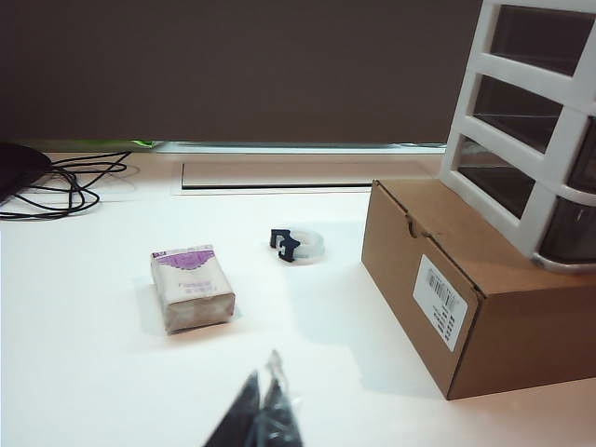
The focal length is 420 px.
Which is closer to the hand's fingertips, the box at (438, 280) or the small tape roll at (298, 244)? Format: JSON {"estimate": "box"}
